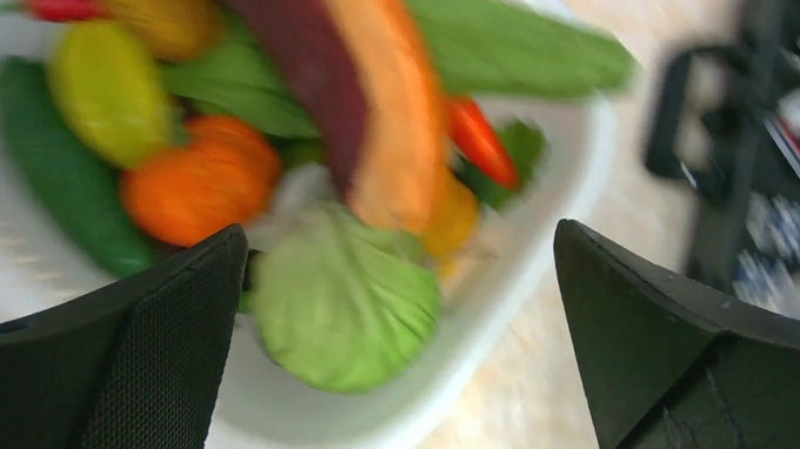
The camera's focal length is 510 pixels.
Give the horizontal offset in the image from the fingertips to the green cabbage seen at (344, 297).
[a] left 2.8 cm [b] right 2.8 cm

a

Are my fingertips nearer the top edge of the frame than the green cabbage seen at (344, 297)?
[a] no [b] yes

b

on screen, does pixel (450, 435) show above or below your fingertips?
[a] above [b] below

b

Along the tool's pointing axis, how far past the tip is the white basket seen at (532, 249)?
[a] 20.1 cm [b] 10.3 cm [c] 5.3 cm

c

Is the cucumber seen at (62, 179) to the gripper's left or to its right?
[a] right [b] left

b

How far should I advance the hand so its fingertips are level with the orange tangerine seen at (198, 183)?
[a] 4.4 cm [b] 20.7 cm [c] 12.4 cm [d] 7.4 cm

d

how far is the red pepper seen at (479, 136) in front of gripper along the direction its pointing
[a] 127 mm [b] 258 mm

a

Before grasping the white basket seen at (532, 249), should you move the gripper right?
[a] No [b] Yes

b

